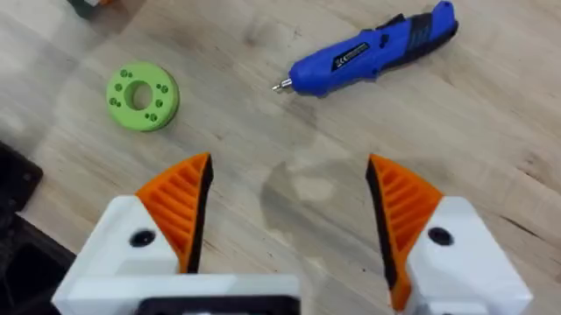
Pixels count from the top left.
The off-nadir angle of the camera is 5 deg.
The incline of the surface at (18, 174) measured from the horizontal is 14 deg.
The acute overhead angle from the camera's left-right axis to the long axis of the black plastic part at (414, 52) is 26 deg.
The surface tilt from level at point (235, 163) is 0 deg.
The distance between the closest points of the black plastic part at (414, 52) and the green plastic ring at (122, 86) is 0.254 m.
